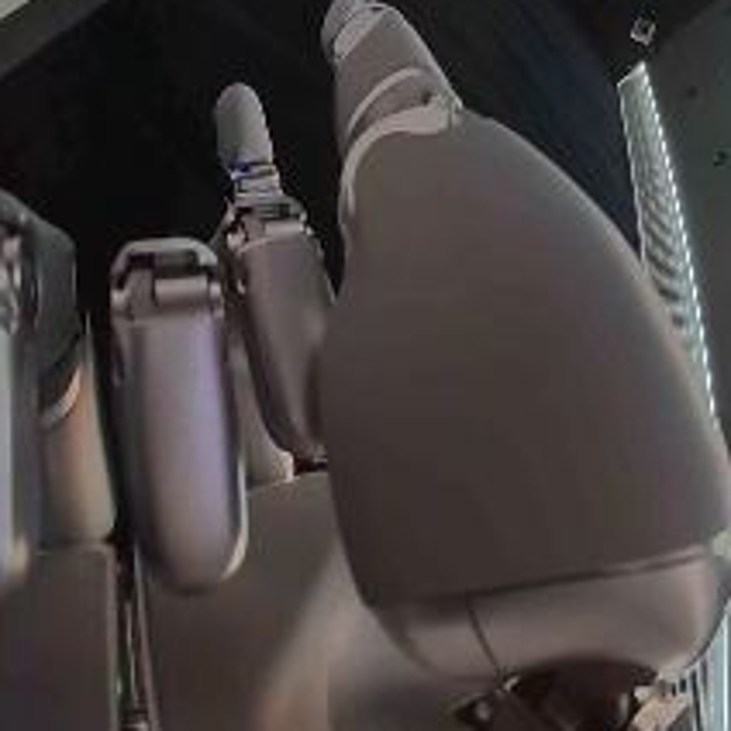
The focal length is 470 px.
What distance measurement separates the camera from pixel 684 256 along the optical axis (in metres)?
1.541

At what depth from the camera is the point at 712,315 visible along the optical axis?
1355 mm

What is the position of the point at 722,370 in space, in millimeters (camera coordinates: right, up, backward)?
(1138, -87, -1262)

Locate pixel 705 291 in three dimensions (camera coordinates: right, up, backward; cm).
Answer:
(121.8, 13.8, -141.2)

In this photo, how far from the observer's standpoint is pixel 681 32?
1.974 meters

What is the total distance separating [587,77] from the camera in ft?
6.954

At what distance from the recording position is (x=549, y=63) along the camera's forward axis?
5.985 ft

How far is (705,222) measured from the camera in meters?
1.499

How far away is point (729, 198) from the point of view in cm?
142.8

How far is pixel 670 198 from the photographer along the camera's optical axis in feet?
5.589

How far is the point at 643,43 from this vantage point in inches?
84.53

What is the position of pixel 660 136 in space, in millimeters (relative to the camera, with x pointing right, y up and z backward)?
(1470, 817, -1883)
